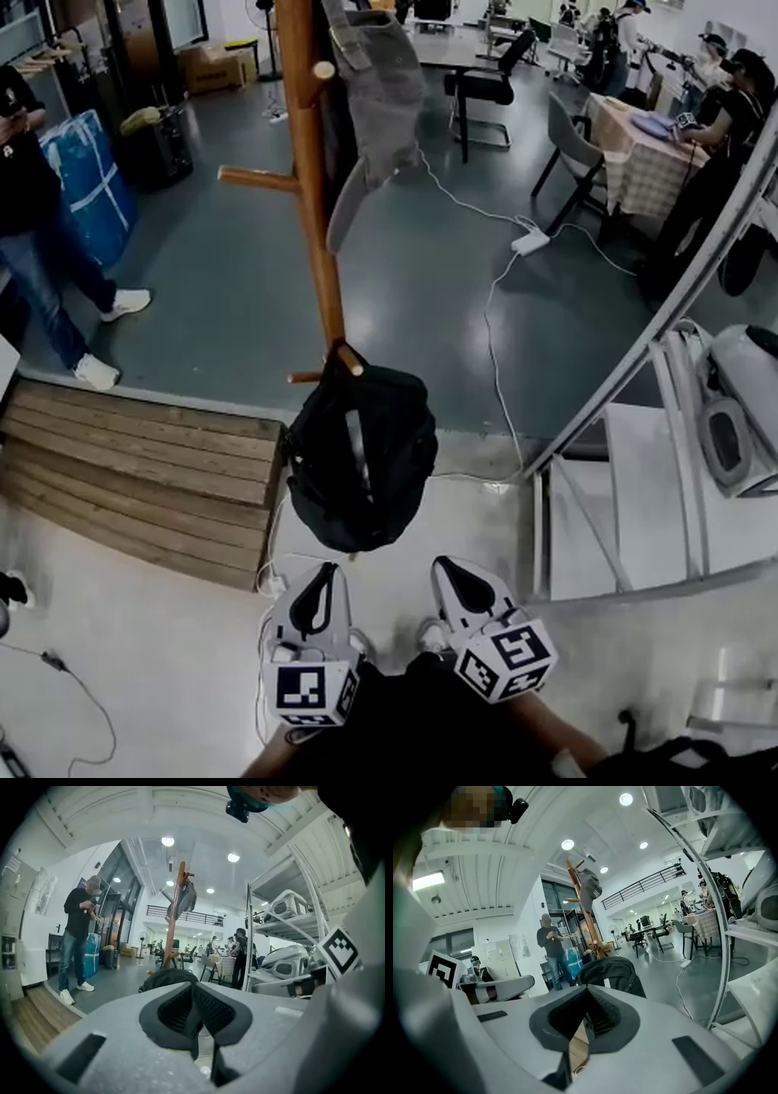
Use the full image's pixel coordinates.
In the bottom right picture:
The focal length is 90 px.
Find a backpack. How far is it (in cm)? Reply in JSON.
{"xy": [610, 973], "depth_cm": 35.7}
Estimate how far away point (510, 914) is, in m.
2.21
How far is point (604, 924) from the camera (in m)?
5.94
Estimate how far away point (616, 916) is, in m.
6.58
